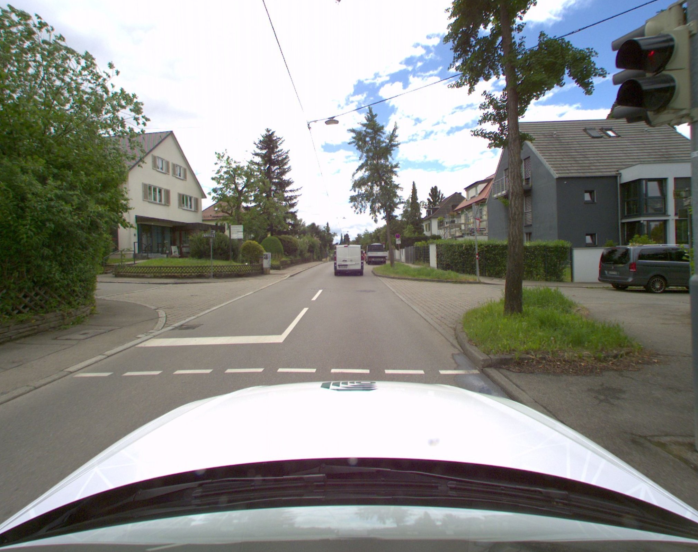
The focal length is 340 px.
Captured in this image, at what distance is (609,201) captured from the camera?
21489 millimetres

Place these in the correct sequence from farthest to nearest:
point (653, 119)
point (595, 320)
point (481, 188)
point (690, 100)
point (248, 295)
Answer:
point (481, 188) → point (248, 295) → point (595, 320) → point (653, 119) → point (690, 100)

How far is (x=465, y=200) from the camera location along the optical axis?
46792 millimetres

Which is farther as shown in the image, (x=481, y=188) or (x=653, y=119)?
(x=481, y=188)

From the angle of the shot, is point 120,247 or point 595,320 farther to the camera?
point 120,247

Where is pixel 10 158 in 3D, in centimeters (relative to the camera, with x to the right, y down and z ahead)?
(-638, -219, 611)

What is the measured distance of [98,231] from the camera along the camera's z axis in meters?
6.60

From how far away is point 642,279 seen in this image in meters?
13.3

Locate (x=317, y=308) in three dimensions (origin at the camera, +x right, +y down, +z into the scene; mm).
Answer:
(-823, 833, 8867)

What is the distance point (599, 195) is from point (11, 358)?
90.0 ft

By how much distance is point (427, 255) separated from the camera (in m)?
26.3

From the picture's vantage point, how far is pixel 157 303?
34.3 ft

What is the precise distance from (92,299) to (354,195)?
16.9 meters

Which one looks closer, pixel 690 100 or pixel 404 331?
pixel 690 100

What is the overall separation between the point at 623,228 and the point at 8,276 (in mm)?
28446

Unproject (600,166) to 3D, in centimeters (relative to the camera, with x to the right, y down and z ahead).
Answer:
(1646, -706, 2176)

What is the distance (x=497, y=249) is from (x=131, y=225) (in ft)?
53.0

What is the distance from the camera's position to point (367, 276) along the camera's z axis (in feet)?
65.9

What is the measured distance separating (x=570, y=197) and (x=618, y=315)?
17396mm

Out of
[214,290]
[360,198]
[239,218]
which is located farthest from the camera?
[239,218]

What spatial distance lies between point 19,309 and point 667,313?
43.4 feet

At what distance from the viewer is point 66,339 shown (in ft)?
19.5

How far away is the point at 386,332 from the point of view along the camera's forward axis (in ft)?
20.7
